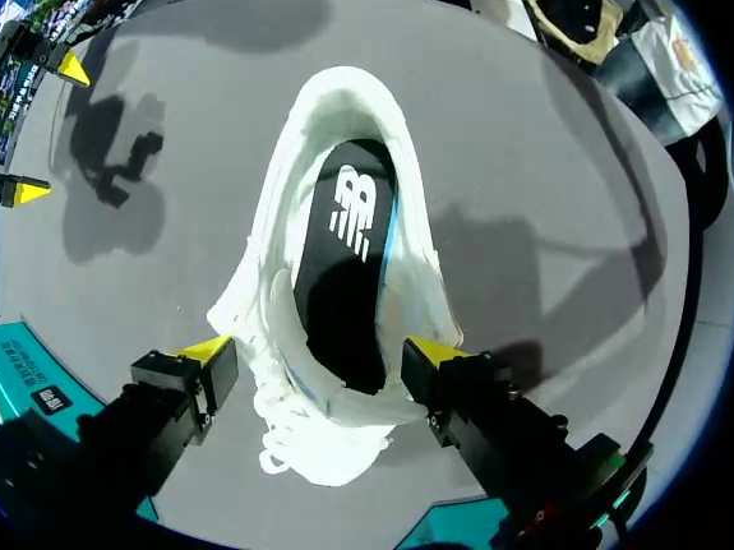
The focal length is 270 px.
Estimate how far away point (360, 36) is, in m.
0.22
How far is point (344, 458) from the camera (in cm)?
13.5
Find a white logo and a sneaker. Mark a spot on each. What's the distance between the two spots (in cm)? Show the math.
White logo: at (356, 192), depth ≈ 16.9 cm
Sneaker: at (345, 223), depth ≈ 17.1 cm
Difference in the image plane ≈ 2.2 cm
Depth difference = 17.1 − 16.9 = 0.2 cm
Straight-line distance = √(difference in the image plane² + depth difference²) = √(2.2² + 0.2²) = 2.2 cm
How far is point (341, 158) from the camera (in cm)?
17.0
